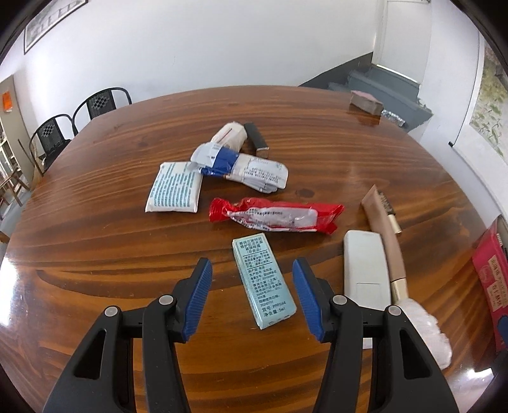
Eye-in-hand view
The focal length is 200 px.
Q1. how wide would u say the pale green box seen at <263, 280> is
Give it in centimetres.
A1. approx. 2.7 centimetres

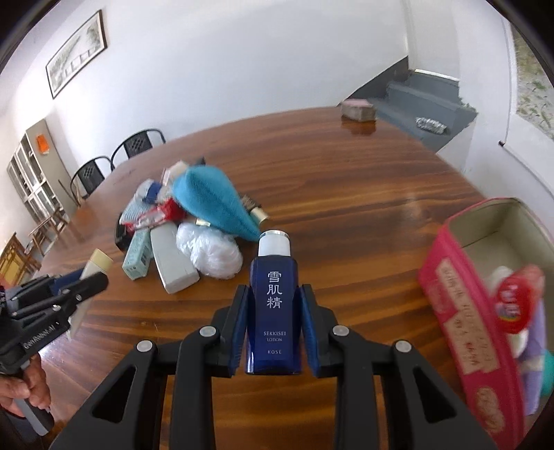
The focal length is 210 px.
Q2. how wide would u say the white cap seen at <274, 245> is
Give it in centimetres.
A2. approx. 1.9 centimetres

